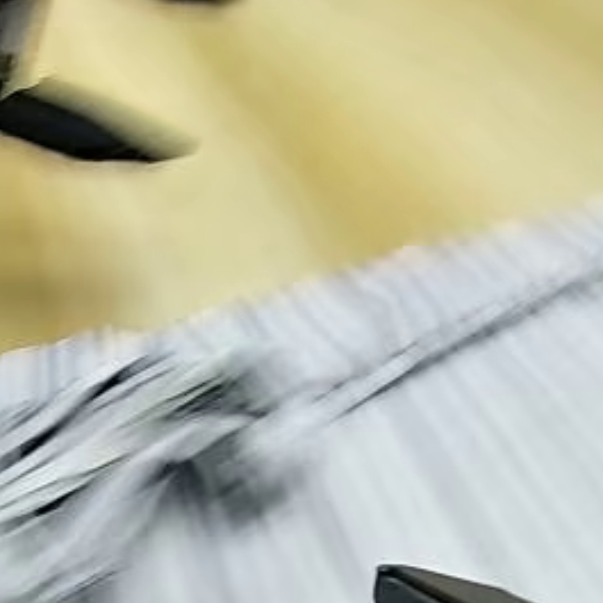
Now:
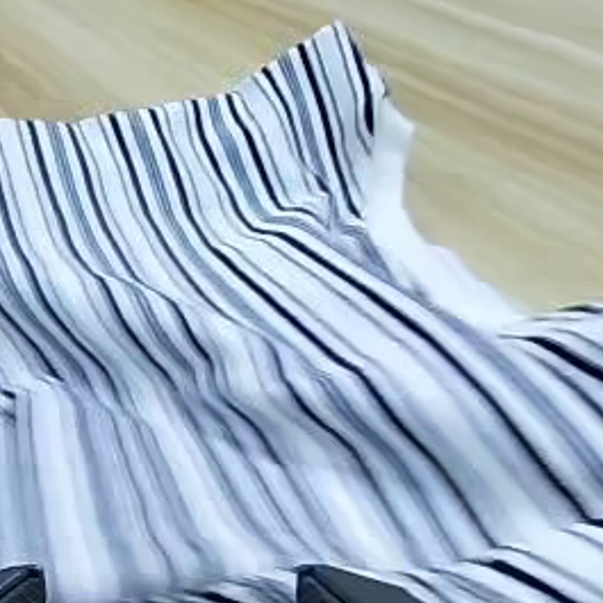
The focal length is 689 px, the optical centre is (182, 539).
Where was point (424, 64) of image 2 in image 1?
out of view
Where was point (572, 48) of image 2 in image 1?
out of view
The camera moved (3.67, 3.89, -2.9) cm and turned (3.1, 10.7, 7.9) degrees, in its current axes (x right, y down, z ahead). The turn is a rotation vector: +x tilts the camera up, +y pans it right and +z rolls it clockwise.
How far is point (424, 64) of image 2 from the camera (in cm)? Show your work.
Match in image 1: out of view, so can't triangulate
Estimated depth ~ 38.7 cm
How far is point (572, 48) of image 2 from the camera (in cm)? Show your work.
Match in image 1: out of view, so can't triangulate
Estimated depth ~ 38.3 cm
